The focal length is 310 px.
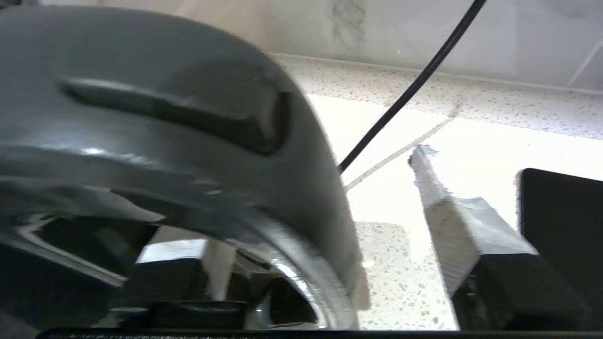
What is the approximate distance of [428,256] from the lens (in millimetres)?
282

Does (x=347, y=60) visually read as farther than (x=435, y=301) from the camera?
Yes

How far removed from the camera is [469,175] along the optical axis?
32.2cm

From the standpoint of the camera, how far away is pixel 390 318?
0.256 m

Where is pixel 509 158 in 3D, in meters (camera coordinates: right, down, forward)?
(0.220, -0.015, 0.323)

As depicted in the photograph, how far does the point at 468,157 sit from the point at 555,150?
0.289 feet

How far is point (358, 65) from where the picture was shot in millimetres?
399

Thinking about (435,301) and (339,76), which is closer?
(435,301)

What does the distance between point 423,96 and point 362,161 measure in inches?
4.41

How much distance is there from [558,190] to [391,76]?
220 millimetres

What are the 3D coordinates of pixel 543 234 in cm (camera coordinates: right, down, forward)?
(22.2, 5.7, 27.8)

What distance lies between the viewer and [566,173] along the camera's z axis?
30.9cm

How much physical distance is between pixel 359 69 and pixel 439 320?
0.298 meters

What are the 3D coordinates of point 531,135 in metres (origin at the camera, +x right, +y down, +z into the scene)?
(0.247, -0.039, 0.327)

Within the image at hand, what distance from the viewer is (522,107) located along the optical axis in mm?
335

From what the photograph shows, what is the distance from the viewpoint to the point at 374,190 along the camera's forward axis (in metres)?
0.330

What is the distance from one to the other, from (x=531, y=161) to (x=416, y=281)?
183 mm

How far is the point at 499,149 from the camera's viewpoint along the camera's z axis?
1.071 ft

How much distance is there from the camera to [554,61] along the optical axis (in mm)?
302

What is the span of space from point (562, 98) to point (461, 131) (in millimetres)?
105
